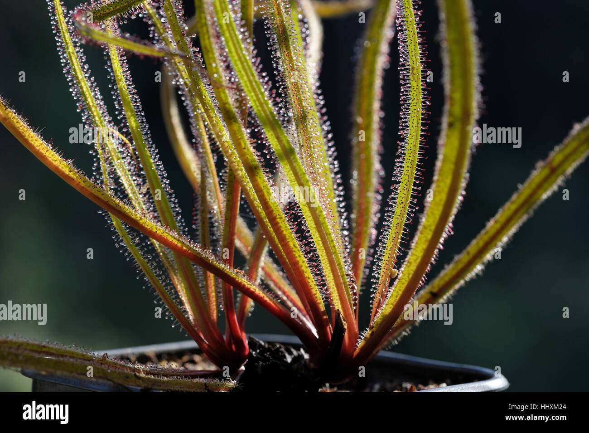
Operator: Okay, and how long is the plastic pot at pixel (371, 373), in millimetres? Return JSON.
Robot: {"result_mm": 93}
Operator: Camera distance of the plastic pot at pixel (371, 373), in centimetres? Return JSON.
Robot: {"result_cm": 12}
